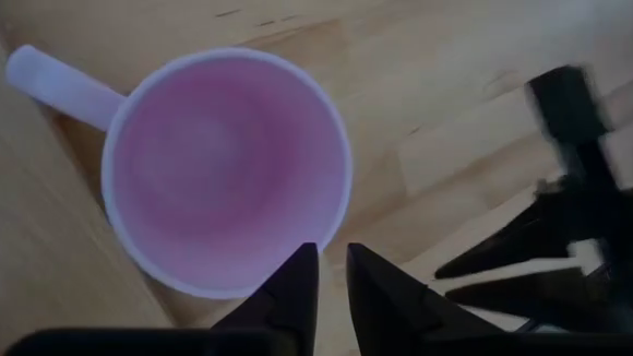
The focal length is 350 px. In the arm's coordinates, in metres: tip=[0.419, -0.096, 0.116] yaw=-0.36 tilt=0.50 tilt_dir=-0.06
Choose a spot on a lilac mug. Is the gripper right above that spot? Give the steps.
Lilac mug: at (225, 182)
Spot straight below the gripper: (237, 203)
Offset right in the image: about -0.003 m
Offset up in the image: about 0.010 m
Image right, in the arm's axes = (cos(yaw), sin(yaw)) = (cos(-0.36), sin(-0.36)) = (0.936, -0.352)
Image up, in the arm's axes = (-sin(yaw), cos(yaw)) = (0.352, 0.936)
Move = offset right * image right + offset up * image up = -0.003 * (0.936, -0.352) + 0.010 * (0.352, 0.936) = (0.001, 0.010) m
New position = tip + move = (0.419, -0.096) + (0.001, 0.010) = (0.420, -0.086) m
Length of the move = sqrt(0.001^2 + 0.010^2) = 0.010 m
Lined up (within 0.02 m)? 0.010 < 0.02, so yes
